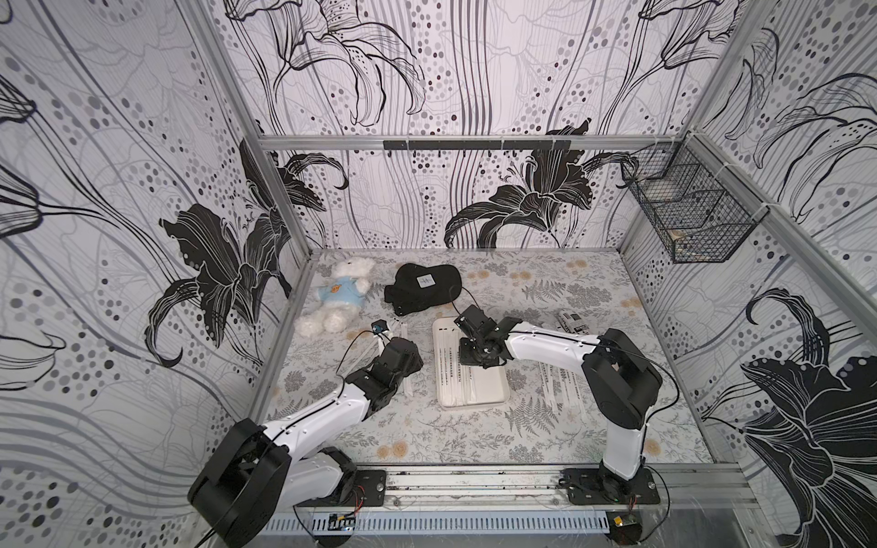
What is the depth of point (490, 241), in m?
1.261
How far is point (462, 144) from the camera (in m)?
0.926
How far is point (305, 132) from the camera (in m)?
0.934
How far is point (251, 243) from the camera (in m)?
0.942
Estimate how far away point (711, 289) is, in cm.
87.4
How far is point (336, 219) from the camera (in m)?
1.176
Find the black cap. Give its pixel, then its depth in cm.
(415, 287), 108.7 cm
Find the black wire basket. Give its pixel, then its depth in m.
(689, 199), 0.906 m
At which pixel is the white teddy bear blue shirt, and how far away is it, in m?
(339, 306), 1.002 m
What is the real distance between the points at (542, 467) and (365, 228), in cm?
92.1
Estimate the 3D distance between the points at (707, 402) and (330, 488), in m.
0.938
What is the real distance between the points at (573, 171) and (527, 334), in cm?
65.4
